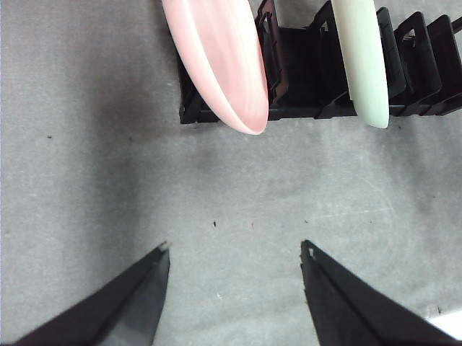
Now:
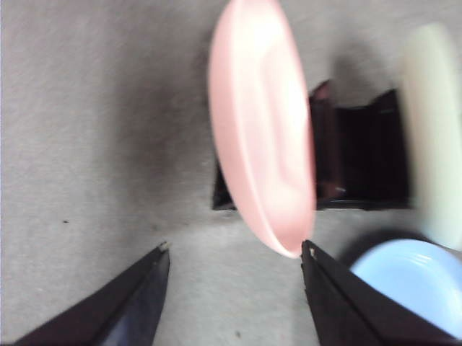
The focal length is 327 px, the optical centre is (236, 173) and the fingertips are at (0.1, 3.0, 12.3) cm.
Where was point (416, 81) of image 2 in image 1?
out of view
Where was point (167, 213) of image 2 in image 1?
[140, 127]
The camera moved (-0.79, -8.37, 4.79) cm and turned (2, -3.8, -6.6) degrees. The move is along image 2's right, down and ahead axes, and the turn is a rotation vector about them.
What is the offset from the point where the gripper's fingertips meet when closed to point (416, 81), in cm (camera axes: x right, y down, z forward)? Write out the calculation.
Same point in image 1: out of view, so can't triangulate
Depth: about 25.3 cm
Right of the camera: about 13.8 cm
Down from the camera: about -7.0 cm
Offset = (right, down, depth) - fingertips = (13.8, -7.0, 25.3) - (0.1, 3.0, 12.3) = (13.7, -10.0, 13.0) cm
Is that point where the fingertips would close? no
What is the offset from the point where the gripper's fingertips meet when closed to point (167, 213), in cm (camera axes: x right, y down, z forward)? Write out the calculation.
Same point in image 1: (140, 127)
Lens distortion: small
Corrected for the turn = (140, 127) rotated by (-2, 3.8, 6.6) degrees = (169, 130)
Disparity in y = 130 - 213 = -83 px
Pixels from centre = 130 - 173 = -43 px
Depth = (focal length * move down - pixels from centre * move ahead) / disparity = (327 * (-8.37) - (-43) * 4.79) / (-83) = (-2736.99 - (-205.97)) / (-83) = -2531.02 / (-83) = 30.5 cm
Right of the camera = (x - centre x) * depth / focal length = (167 - 236) * 30.5 / 327 = -6.4 cm
Down from the camera = (y - centre y) * depth / focal length = (213 - 173) * 30.5 / 327 = 3.7 cm
Offset = (right, down, depth) - fingertips = (-6.4, 3.7, 30.5) - (0.1, 3.0, 12.3) = (-6.5, 0.7, 18.2) cm
Is that point where the fingertips would close? no
